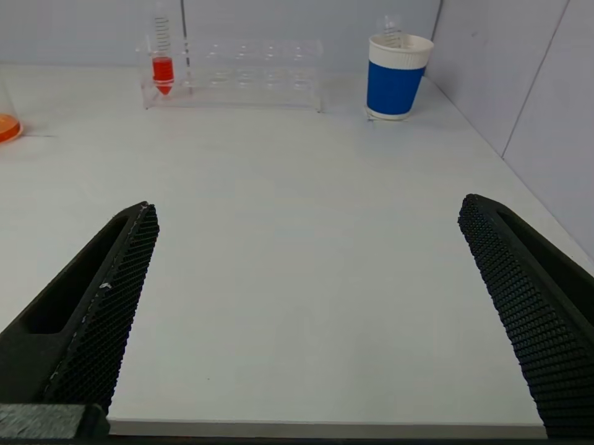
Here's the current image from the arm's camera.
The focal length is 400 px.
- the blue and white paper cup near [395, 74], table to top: 0.089 meters
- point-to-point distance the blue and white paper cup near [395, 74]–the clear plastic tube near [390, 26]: 0.208 meters
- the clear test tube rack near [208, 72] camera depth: 0.545 meters
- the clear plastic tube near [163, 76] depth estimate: 0.524 meters
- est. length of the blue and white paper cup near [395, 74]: 0.106 meters
